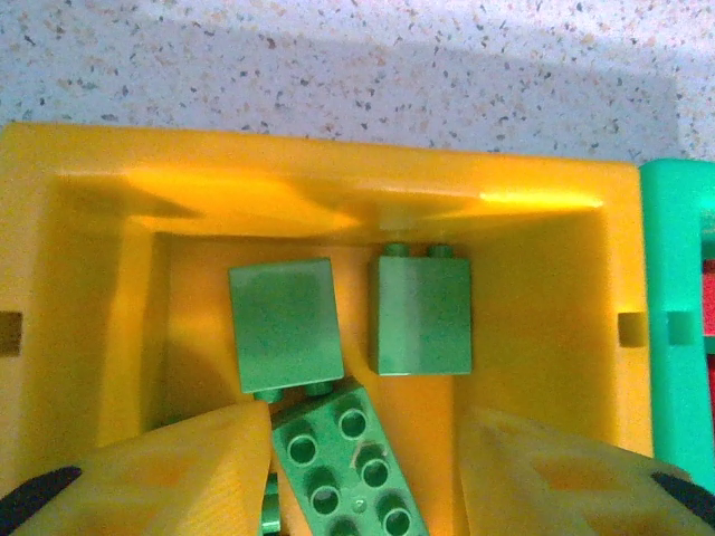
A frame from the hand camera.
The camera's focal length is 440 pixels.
Which side, left or right, should the arm veer to deliberately nudge the yellow bin near 101,223? left
To centre the yellow bin near 101,223 in the shot, which way should the camera pan, right or left? left
